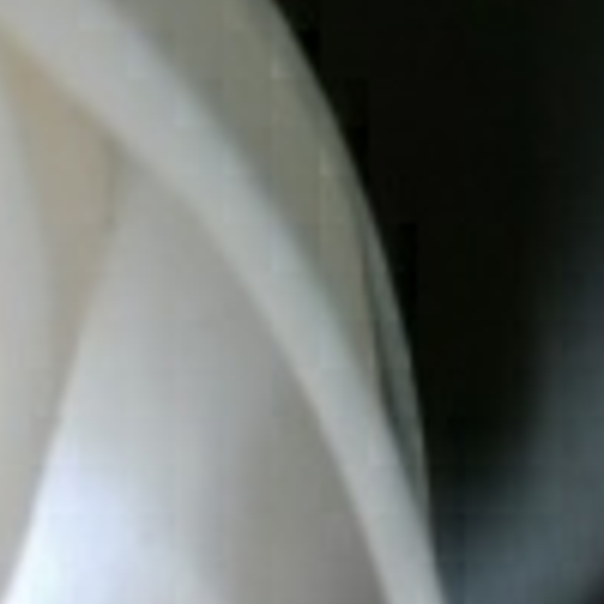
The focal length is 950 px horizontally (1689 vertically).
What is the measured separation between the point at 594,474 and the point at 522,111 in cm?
2.3

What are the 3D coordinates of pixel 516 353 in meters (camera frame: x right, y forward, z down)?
(0.021, 0.093, 0.003)

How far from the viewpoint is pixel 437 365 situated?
0.305 feet

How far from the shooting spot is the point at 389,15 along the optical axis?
8.6cm

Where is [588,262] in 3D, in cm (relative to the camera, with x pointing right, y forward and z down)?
(2.8, 9.1, -0.2)

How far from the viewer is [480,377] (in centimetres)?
9.3

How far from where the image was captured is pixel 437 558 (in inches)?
3.82

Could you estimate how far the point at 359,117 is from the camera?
88 mm

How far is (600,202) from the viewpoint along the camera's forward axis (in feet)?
0.29

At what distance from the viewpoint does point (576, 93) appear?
88 millimetres

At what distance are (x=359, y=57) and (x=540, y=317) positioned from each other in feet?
0.08

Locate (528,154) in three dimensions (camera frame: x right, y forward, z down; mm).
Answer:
(21, 89, -8)

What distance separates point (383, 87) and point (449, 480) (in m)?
0.02

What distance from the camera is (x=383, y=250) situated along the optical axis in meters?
0.09

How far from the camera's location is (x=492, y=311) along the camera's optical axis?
0.301ft

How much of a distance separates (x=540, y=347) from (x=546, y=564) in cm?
1.4

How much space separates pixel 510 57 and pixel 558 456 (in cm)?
2.4

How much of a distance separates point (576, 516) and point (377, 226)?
28mm
